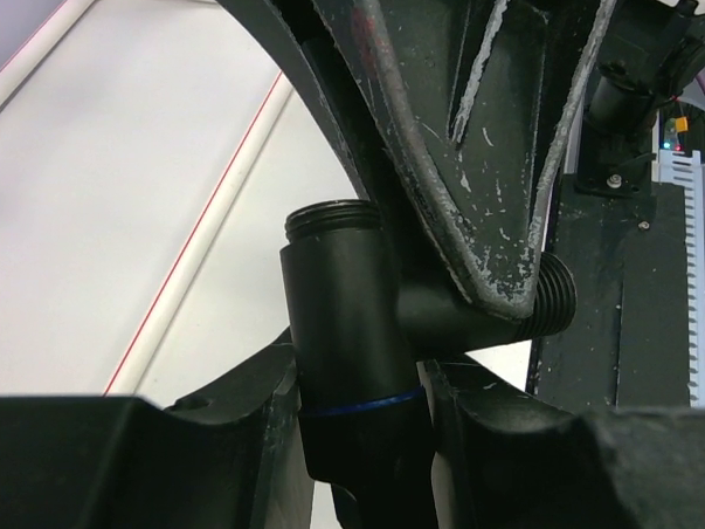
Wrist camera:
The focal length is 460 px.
Query: How far back from the lens is the spot at pixel column 9, row 206 in m?
Result: 0.533
Query: At what distance from the camera does the spot at pixel column 305, row 432 appear in m?
Result: 0.080
Query: For the spot at pixel column 143, row 132 and the spot at pixel column 648, row 6, whose distance to the camera is larger?
Result: spot at pixel column 143, row 132
Query: Give me the direct distance from the spot at pixel column 648, row 6 to the spot at pixel column 372, row 91. (in m)
Result: 0.390
Query: What is the Euclidean distance between the spot at pixel column 291, row 91 and the spot at pixel column 9, row 206 in m?
Result: 0.356
Query: How far do you reckon the spot at pixel column 305, row 432 is from the spot at pixel column 85, row 348 in m?
Result: 0.437
